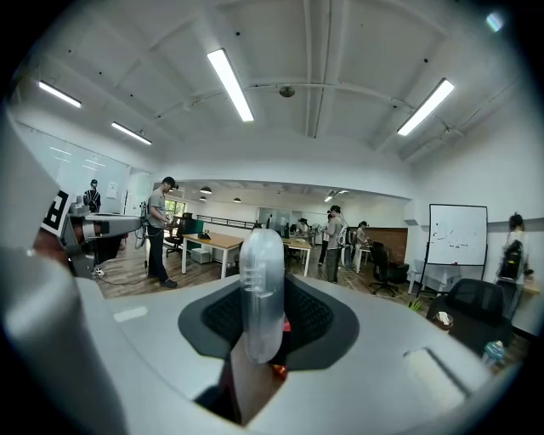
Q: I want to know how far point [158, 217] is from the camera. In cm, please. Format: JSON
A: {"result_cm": 148}
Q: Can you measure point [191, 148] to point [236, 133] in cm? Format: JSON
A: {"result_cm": 154}
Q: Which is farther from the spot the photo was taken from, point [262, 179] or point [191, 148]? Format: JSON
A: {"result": "point [191, 148]"}
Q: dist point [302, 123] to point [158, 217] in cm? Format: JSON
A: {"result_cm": 328}
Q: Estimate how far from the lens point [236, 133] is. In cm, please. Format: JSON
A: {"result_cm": 303}
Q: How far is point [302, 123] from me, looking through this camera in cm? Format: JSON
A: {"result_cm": 253}
